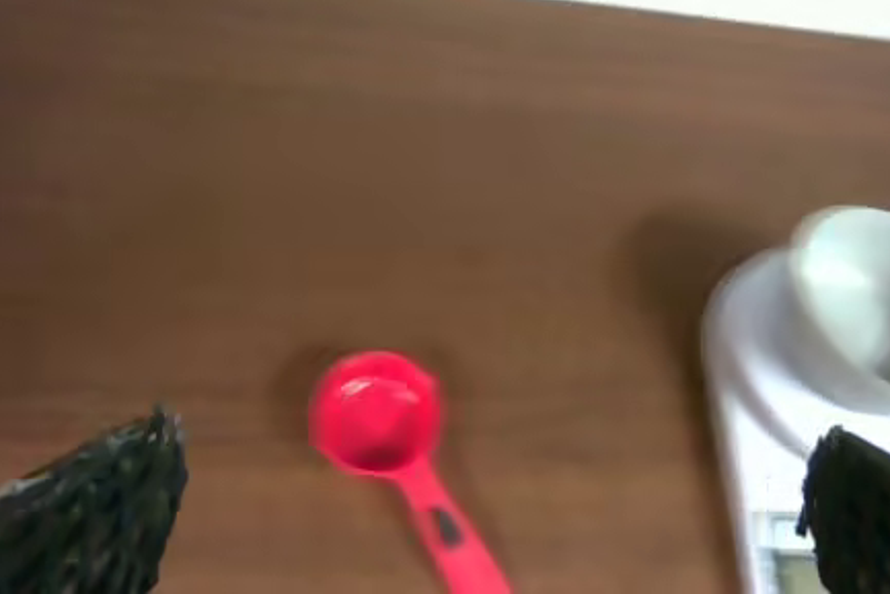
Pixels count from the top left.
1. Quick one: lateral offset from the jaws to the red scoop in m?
Left: 0.066 metres
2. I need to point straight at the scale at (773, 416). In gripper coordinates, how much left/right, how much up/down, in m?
Right: 0.140 metres / down: 0.170 metres
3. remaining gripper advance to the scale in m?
~0.198 metres
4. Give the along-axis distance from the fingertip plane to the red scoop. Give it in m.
~0.191 metres
